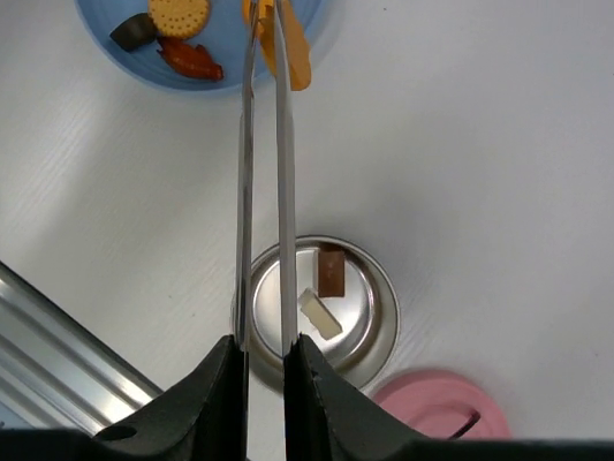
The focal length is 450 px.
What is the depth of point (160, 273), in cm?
38.1
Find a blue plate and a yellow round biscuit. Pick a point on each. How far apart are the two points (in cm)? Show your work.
Blue plate: at (224, 33), depth ≈ 35.6 cm
Yellow round biscuit: at (180, 19), depth ≈ 34.7 cm
Gap across the image ≈ 3.4 cm
Depth gap = 35.6 - 34.7 = 0.9 cm
Straight-line distance = √(gap across the image² + depth gap²) = √(3.4² + 0.9²) = 3.5 cm
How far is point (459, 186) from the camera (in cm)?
36.2
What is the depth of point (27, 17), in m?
0.366
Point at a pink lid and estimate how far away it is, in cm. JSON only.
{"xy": [439, 402], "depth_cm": 36.4}
